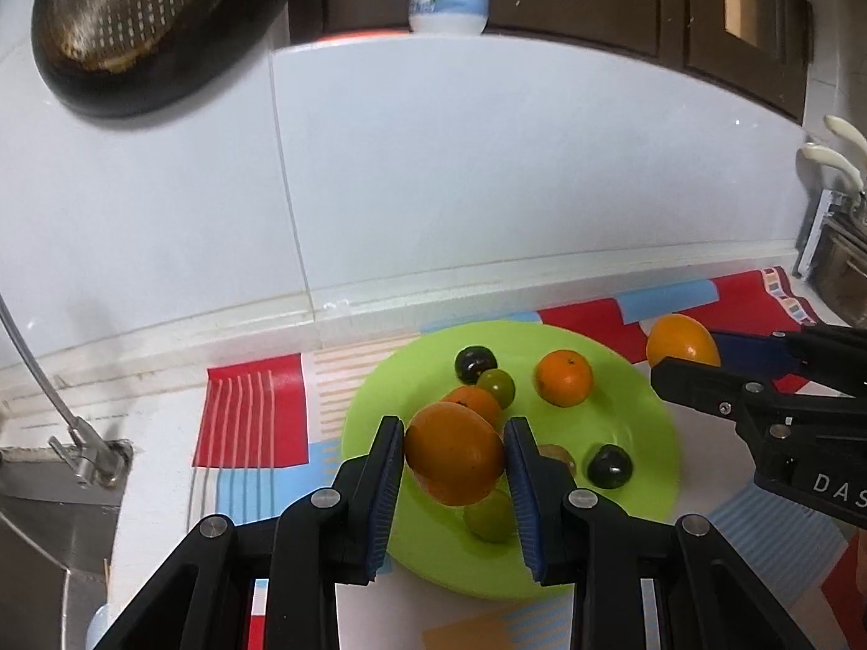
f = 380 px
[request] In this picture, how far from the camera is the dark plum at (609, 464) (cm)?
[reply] Maybe 19.7 cm.
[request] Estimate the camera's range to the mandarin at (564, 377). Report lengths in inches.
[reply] 9.8 in or so.
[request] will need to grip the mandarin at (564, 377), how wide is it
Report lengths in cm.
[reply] 4.1 cm, roughly.
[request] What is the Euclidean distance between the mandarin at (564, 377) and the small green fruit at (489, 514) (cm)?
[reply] Roughly 10.9 cm in a straight line.
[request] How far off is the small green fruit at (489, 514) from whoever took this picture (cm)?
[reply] Its depth is about 17.7 cm.
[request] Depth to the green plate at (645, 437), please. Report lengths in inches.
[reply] Maybe 8.8 in.
